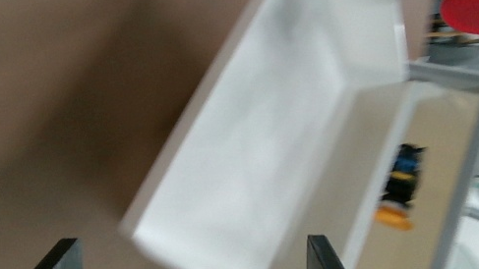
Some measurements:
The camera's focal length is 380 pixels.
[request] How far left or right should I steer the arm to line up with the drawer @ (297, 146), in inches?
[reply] Close to 3.4 in right.
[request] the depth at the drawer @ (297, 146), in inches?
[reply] It's 15.1 in away.
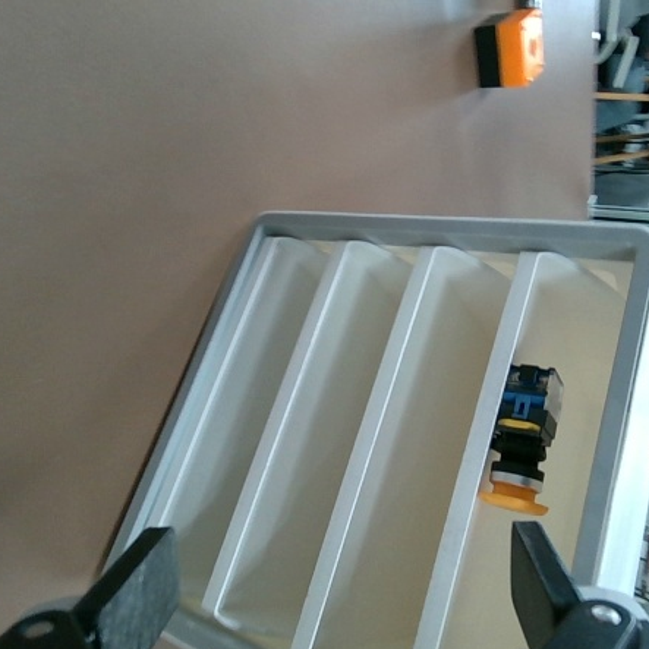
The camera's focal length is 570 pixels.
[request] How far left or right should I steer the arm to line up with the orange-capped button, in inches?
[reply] Close to 3.4 in right.
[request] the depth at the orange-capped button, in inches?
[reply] It's 12.3 in away.
